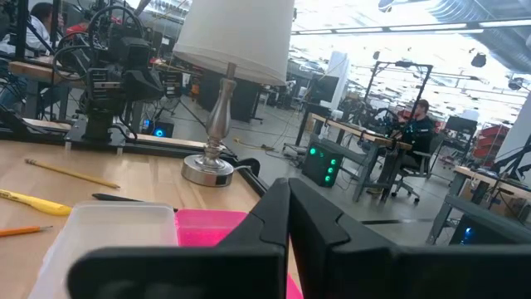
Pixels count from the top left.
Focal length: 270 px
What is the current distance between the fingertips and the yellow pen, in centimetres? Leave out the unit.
43.1
